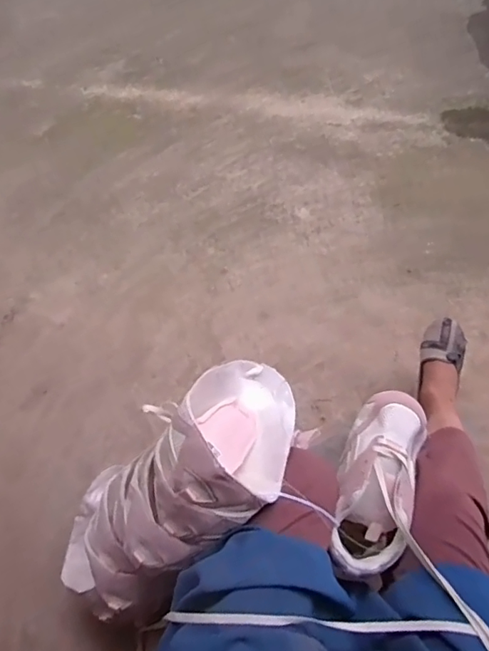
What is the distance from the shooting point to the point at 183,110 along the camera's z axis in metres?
1.771

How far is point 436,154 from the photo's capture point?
1.652 metres

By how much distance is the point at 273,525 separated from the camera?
0.576 meters

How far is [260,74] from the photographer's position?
2.022m

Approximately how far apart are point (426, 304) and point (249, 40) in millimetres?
1500

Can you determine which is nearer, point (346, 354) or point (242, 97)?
point (346, 354)

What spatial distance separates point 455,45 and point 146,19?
1.314 metres

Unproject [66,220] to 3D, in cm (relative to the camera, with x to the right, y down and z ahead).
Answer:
(-50.4, -29.8, 142.2)

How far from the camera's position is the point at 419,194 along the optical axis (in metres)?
1.497

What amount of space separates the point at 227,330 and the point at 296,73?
134.1 cm

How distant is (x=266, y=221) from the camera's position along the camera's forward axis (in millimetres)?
1422

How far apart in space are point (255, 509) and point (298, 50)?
2.013 m

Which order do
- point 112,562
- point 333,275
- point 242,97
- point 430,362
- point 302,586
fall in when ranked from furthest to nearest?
1. point 242,97
2. point 333,275
3. point 430,362
4. point 112,562
5. point 302,586

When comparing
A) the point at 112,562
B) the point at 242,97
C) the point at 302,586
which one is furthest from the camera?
the point at 242,97

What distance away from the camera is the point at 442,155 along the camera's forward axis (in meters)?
1.649

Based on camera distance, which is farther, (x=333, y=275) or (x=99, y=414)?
(x=333, y=275)

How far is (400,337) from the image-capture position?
117.0 cm

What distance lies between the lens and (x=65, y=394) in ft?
3.566

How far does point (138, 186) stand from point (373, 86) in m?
1.093

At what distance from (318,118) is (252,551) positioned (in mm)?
1581

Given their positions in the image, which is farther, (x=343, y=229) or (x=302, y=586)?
(x=343, y=229)

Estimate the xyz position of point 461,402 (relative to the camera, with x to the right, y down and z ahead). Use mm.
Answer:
(458, 162, 1058)

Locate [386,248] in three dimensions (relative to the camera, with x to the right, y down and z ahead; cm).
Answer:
(38.1, -20.7, 134.4)
